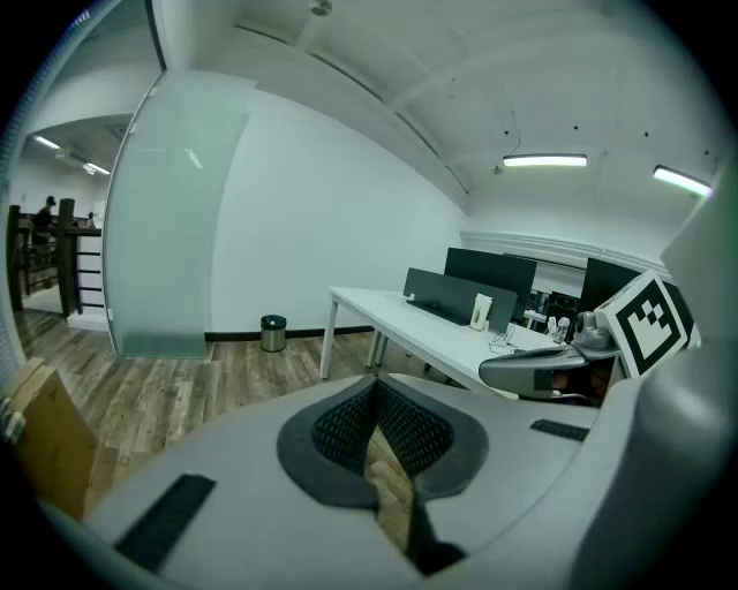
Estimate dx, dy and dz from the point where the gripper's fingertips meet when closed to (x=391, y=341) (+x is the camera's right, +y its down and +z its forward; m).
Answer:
(0.272, 0.617, 2.159)

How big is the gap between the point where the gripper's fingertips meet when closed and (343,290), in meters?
1.113

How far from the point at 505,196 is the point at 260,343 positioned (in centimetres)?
478.4

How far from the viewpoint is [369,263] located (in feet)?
7.095

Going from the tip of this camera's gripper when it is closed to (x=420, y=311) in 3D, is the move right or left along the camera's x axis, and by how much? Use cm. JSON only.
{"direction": "right", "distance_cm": 30.1}

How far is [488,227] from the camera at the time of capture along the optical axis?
123.23 inches

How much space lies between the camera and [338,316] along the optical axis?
2.107 meters

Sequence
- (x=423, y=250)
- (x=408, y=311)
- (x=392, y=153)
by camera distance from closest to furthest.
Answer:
(x=408, y=311), (x=392, y=153), (x=423, y=250)

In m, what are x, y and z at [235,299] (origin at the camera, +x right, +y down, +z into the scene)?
(-1.245, 0.068, 1.378)

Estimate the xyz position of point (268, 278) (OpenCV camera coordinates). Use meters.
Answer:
(-0.976, -0.128, 1.519)

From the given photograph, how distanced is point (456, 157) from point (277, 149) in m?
2.928

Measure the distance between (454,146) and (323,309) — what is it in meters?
3.507

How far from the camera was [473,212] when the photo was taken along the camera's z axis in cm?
338.2

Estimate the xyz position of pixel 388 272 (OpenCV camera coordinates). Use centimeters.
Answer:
(24.1, -26.5, 237.9)

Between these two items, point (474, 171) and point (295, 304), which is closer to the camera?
point (295, 304)

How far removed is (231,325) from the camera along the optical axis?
4.574 ft

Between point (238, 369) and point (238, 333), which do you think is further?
point (238, 333)

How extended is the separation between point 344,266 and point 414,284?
938mm

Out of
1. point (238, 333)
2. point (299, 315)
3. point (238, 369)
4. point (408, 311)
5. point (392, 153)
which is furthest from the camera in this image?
point (392, 153)

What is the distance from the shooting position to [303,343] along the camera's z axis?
1748mm

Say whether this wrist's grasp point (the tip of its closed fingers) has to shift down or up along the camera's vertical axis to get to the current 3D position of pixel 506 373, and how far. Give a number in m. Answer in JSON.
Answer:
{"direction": "down", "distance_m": 0.019}

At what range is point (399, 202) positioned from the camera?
220.6 cm

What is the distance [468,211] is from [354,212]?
3.027 meters

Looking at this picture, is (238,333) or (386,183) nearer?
(238,333)

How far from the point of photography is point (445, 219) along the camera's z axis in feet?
9.591

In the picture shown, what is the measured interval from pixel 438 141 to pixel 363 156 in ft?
6.021

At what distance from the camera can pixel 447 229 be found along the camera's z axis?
303.6 centimetres
